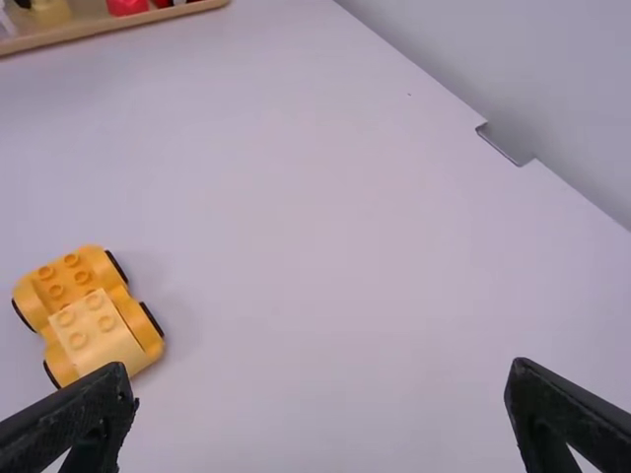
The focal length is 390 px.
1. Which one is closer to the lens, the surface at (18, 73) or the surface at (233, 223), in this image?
the surface at (233, 223)
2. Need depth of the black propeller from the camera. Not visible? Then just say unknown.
unknown
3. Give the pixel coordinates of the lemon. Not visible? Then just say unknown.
unknown
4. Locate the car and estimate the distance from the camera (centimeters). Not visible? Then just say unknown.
(98, 335), 20.9 cm
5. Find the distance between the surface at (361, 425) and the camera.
24.1 cm
